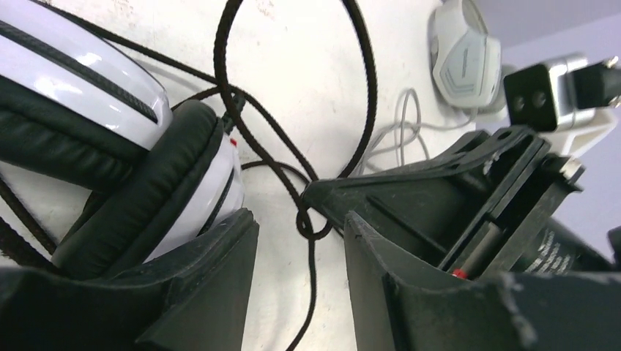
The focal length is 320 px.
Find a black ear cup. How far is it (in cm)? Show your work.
Position in the image: (113, 238)
Endpoints: (125, 179), (173, 222)
Apparent span = sqrt((173 - 125)^2 + (222 - 179)^2) = 64 px
Real span ≈ 2.3 cm
Depth = focal length * real span / apparent span = 320 * 2.3 / 64 = 11.5 cm
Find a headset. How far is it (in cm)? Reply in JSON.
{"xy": [96, 133], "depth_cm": 10.7}
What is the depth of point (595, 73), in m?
0.163
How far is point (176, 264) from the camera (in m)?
0.081
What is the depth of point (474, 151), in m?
0.170
